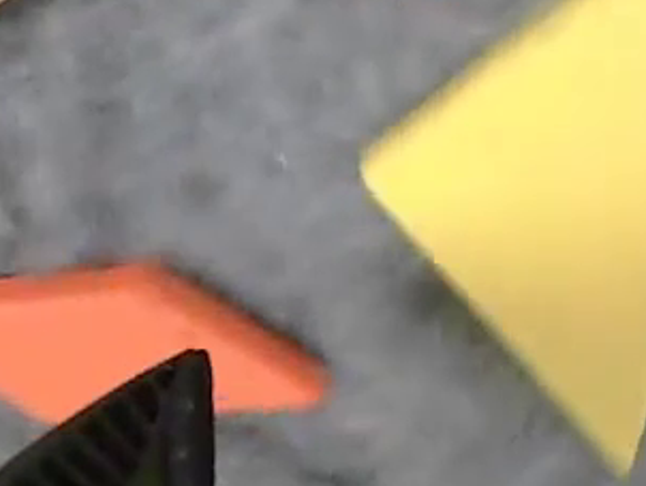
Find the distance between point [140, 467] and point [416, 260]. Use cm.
about 6.7 centimeters
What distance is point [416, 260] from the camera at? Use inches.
about 6.2 inches
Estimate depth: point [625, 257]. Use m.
about 0.147 meters
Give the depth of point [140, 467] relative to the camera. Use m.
about 0.103 meters
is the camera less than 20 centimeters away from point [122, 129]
yes
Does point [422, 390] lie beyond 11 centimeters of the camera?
yes
